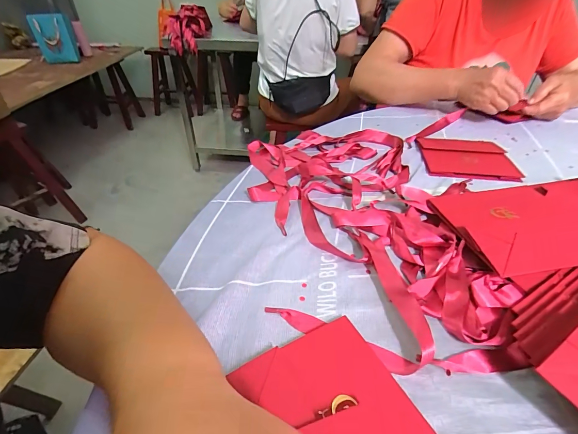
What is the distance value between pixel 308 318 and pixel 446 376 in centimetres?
12.2

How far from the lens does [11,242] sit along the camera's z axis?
8.42 inches

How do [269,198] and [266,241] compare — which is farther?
[269,198]

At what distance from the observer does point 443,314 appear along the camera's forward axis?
0.300 m

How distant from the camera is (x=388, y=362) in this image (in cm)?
26.7

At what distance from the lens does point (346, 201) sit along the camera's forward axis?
0.454 metres

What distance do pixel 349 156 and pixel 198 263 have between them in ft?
1.043

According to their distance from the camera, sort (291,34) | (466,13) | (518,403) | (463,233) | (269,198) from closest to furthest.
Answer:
(518,403) → (463,233) → (269,198) → (466,13) → (291,34)

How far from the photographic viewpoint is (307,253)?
369mm

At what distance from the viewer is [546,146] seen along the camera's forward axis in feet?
1.958

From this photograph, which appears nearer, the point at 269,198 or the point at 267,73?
the point at 269,198

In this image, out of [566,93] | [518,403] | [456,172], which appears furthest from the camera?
[566,93]

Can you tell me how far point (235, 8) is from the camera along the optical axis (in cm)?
218.0

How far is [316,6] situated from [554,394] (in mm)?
1389

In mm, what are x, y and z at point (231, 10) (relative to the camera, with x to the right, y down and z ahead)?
(-404, -1450, 2218)

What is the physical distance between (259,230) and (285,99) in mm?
1160

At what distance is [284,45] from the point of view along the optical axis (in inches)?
50.81

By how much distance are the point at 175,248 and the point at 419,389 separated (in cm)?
28.8

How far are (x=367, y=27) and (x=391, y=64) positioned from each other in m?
0.926

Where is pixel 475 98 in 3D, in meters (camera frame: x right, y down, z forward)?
(0.368, -0.233, 0.624)

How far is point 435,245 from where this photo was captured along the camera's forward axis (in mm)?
355

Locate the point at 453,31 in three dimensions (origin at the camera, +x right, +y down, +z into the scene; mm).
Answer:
(376, -423, 723)

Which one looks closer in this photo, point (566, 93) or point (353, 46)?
point (566, 93)
